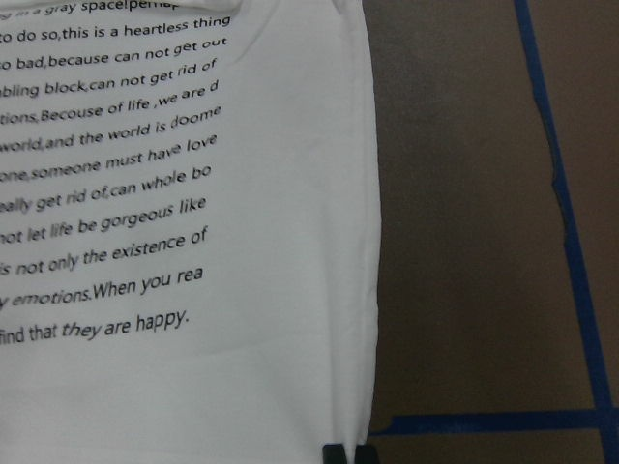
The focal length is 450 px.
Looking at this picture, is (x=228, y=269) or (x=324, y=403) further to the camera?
(x=228, y=269)

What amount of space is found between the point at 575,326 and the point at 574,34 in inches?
8.30

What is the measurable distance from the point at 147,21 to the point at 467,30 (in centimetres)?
22.4

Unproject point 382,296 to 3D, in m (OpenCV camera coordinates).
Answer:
(0.044, 0.040, 0.272)

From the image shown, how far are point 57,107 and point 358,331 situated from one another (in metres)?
0.218

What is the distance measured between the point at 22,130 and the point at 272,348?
19.3 cm

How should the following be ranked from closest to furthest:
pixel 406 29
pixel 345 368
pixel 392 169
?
pixel 345 368, pixel 392 169, pixel 406 29

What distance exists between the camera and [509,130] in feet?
0.991

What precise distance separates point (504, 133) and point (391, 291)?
134 mm

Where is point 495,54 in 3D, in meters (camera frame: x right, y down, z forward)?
(0.133, -0.126, 0.321)

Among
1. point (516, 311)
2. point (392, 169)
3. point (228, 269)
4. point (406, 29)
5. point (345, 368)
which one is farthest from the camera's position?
point (406, 29)

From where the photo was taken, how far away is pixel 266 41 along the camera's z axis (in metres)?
0.269

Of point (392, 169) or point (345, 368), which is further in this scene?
point (392, 169)

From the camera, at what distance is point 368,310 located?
213mm

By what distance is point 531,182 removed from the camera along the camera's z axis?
0.951 ft

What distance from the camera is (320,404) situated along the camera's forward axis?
8.56 inches

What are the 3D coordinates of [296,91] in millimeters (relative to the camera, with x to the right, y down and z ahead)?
(-8, -81, 259)

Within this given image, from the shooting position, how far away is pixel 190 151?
0.851 ft

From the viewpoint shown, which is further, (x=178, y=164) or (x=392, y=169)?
(x=392, y=169)

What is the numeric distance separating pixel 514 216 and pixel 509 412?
0.117 m

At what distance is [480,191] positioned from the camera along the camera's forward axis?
29.0 centimetres

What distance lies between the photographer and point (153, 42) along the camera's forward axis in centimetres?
27.7

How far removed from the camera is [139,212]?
25.1cm
